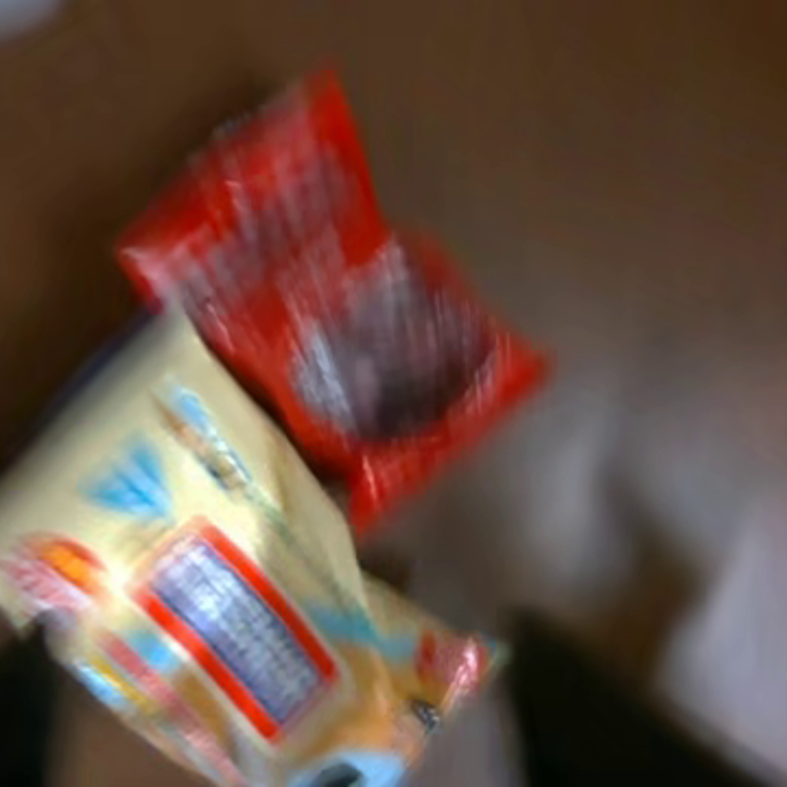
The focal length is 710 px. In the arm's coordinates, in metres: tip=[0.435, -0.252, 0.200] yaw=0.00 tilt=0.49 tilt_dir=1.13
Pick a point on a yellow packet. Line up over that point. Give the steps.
Yellow packet: at (158, 534)
Spot straight below the gripper: (182, 474)
Offset right in the picture ≈ -0.008 m
Offset up in the picture ≈ -0.024 m
Picture right, in the arm's axes = (cos(yaw), sin(yaw)) = (cos(0.00), sin(0.00)) = (1.000, 0.000)
Picture up, in the arm's axes = (-sin(yaw), cos(yaw)) = (0.000, 1.000)
Move = offset right × picture right + offset up × picture up = -0.008 × (1.000, 0.000) + (-0.024) × (0.000, 1.000) = (-0.008, -0.024) m
New position = tip + move = (0.435, -0.252) + (-0.008, -0.024) = (0.427, -0.276) m
Length of the move = √((-0.008)² + (-0.024)²) = 0.025 m
Lined up before the move (within 0.02 m)? 0.025 ≥ 0.02, so no
